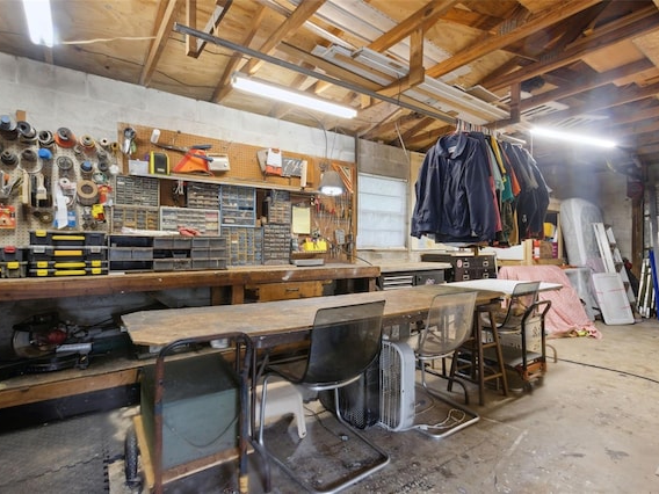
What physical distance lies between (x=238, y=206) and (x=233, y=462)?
2.50 meters

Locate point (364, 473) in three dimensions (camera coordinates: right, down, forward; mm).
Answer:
(195, 1239, 1916)

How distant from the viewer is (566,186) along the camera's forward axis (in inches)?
279

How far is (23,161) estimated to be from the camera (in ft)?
9.51

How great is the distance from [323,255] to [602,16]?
3360mm

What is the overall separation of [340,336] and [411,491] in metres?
0.88

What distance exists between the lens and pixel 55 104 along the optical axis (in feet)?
9.96

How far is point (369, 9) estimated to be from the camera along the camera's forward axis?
2.41 meters

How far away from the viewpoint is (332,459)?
209cm

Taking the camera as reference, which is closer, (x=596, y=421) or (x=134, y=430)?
(x=134, y=430)

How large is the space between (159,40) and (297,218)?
2.20m

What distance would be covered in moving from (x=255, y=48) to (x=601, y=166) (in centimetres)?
686

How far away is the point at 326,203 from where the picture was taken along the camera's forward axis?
14.8 feet

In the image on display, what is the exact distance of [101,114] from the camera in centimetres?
323

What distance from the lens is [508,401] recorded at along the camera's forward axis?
112 inches

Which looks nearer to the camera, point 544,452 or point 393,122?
point 544,452

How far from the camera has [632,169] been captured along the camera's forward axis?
619 centimetres

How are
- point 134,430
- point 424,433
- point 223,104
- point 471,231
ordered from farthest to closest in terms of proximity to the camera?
point 223,104, point 471,231, point 424,433, point 134,430

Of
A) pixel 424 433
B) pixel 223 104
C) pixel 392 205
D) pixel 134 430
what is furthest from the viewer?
pixel 392 205

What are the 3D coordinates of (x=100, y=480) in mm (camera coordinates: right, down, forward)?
(-1239, 1266, 1923)

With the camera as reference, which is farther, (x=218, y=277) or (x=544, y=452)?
(x=218, y=277)

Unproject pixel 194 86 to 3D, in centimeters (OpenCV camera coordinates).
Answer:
(-136, -163, 358)

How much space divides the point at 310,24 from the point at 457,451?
305 cm
